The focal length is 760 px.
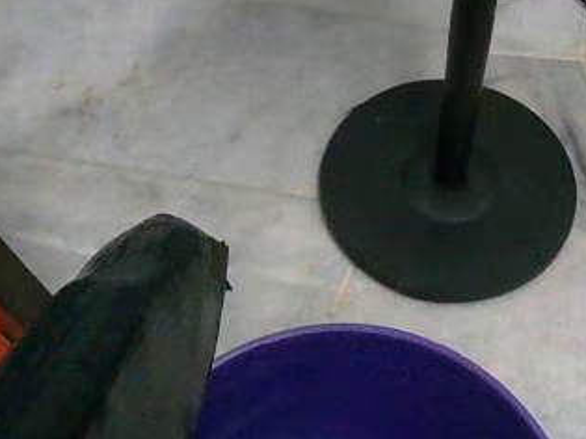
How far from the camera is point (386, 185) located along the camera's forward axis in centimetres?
82.0

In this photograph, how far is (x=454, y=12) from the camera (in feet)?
2.08

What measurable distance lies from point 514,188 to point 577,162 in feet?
0.31

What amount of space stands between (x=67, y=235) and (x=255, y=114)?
245 mm

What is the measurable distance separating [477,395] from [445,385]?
0.03 metres

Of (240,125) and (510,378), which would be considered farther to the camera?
(240,125)

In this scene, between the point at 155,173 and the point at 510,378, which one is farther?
the point at 155,173

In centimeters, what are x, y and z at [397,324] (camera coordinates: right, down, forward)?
(10.7, 10.7, 76.6)

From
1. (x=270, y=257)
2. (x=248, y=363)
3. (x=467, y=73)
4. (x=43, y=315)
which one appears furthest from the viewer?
(x=270, y=257)

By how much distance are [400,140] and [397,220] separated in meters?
0.10

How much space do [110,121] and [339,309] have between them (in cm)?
35.3

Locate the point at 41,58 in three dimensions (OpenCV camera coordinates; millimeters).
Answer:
(-295, -192, 962)

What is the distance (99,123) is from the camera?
2.998ft

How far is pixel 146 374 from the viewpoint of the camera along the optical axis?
76 millimetres

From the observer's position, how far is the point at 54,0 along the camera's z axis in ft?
3.29

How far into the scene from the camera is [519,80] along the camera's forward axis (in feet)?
2.93

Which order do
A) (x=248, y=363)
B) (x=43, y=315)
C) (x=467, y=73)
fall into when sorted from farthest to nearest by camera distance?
(x=467, y=73) > (x=248, y=363) > (x=43, y=315)

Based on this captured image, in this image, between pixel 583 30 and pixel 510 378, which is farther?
pixel 583 30

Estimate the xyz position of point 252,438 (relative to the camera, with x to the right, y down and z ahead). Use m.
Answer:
(-0.027, 0.152, 0.534)

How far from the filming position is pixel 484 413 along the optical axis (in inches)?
17.26

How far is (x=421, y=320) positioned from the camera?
2.510 feet

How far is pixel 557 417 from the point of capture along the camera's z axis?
2.313ft

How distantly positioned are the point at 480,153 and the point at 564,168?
0.310ft
